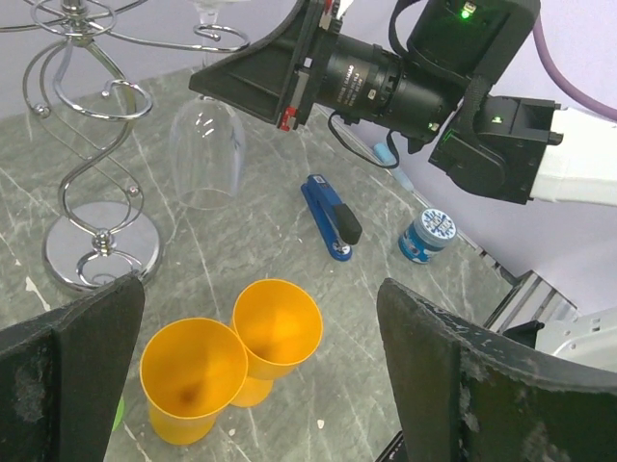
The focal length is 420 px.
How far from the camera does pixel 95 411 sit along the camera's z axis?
0.105 meters

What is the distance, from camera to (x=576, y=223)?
2.224 ft

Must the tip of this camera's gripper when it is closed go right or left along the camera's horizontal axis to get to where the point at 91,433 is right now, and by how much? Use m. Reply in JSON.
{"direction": "left", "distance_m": 0.039}

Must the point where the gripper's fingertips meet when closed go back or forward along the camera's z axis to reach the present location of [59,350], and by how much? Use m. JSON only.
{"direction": "back", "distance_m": 0.061}

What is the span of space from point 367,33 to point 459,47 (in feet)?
1.709

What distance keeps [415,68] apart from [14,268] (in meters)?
0.495

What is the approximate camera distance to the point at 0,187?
53.1cm

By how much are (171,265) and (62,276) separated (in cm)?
13.2

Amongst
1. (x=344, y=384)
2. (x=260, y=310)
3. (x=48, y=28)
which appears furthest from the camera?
(x=344, y=384)

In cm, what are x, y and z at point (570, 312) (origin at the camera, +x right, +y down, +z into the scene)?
(44.2, 13.8, 73.4)

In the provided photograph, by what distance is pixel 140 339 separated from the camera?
0.481m

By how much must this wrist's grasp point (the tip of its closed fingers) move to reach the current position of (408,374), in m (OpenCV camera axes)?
(0.045, 0.021, -0.033)

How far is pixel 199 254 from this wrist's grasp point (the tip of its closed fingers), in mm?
444

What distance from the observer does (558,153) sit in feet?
1.006

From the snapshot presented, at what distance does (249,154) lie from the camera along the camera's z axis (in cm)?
71.6

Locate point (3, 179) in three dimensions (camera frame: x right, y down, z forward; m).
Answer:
(-0.421, -0.071, 0.539)

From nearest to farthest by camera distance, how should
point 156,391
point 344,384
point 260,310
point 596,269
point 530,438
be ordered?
point 530,438
point 156,391
point 260,310
point 344,384
point 596,269

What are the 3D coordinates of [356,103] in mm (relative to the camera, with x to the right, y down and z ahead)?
(37, -101, 332)

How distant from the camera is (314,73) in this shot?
1.017ft

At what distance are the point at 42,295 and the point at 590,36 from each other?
0.759 m

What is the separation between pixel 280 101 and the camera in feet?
1.086

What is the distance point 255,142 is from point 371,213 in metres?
0.238

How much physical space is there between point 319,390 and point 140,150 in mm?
450

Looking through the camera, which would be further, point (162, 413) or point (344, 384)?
point (344, 384)

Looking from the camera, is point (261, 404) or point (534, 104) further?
point (261, 404)

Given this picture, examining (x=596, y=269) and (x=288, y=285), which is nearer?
(x=288, y=285)

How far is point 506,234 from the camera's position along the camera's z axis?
2.514 ft
